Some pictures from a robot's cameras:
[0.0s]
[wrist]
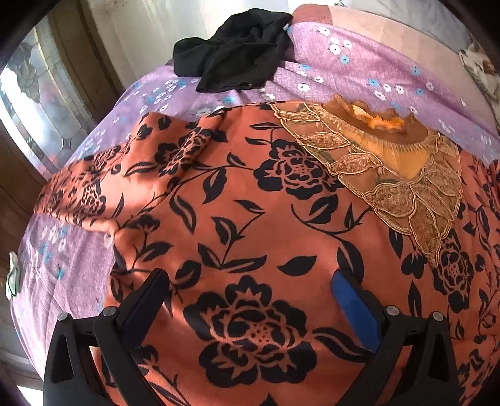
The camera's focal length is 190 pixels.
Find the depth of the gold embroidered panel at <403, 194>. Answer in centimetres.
Approximately 13.8cm.

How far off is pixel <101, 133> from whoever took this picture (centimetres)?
Depth: 34.1cm.

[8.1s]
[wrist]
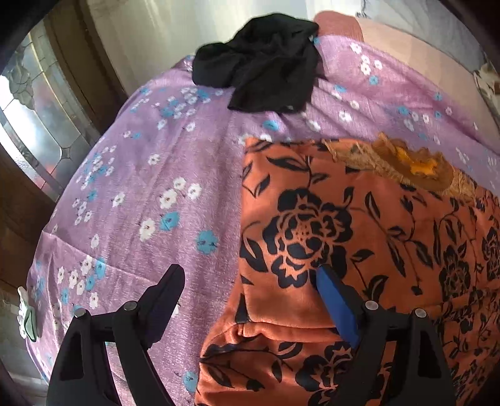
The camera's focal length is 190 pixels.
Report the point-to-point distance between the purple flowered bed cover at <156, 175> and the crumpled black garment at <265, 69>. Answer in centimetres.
Looks like 27.8cm.

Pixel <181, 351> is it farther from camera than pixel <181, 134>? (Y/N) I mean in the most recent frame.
N

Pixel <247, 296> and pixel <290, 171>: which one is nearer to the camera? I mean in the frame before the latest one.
The nearer one is pixel <247, 296>.

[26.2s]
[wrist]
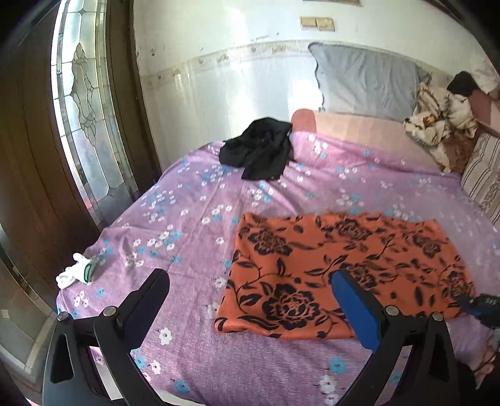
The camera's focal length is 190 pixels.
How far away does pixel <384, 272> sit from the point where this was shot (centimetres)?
Somewhere near 24.0cm.

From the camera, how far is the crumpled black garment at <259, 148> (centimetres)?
The depth is 65.4cm.

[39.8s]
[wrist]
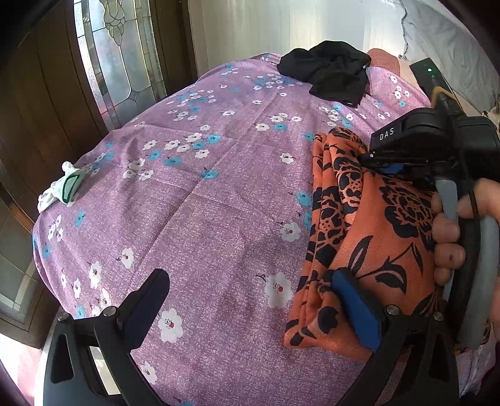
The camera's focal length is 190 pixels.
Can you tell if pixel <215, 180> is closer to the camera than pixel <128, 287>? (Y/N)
N

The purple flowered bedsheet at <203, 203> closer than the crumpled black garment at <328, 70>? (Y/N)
Y

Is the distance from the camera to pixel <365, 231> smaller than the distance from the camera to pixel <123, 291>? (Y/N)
Y

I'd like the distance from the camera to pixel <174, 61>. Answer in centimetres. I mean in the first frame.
31.0cm or so.

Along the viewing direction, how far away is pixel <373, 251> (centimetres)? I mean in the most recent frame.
Close to 9.4cm.

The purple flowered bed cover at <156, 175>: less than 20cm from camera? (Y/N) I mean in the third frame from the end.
N

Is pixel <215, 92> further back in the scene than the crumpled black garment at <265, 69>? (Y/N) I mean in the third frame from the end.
Y

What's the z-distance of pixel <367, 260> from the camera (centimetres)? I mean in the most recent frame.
Estimated at 9.3cm.

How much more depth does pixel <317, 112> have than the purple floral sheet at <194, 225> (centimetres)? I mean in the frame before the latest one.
It's 29.7cm farther away.

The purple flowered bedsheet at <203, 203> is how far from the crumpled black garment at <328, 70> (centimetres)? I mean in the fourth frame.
About 48.1cm.

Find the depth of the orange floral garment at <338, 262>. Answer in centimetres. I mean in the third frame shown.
Roughly 27.7cm from the viewpoint.

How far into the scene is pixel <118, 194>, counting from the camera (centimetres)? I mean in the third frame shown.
The camera is 85.8cm from pixel <118, 194>.

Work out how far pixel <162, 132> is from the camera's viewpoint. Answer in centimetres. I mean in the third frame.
About 111.3cm.

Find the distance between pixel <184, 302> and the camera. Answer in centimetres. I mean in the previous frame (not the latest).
I'd say 26.7cm.

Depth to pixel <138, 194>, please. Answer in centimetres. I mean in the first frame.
Estimated at 16.6cm.

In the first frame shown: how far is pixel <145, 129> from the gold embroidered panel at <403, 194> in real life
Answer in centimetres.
29.5cm or so.

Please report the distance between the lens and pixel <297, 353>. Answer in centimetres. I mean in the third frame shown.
Depth: 18.7cm.

